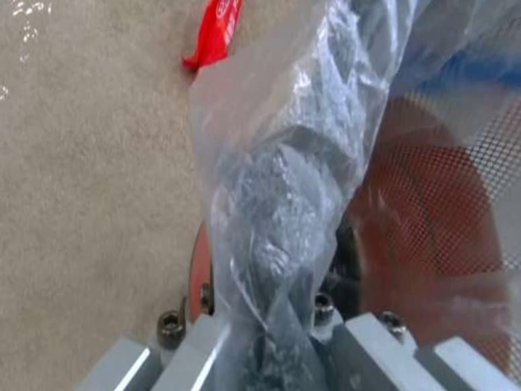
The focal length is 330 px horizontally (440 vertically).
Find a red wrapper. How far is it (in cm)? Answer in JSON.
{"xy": [218, 27], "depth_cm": 46.1}
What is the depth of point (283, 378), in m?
0.091
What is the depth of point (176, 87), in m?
0.462
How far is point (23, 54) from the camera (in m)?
0.387
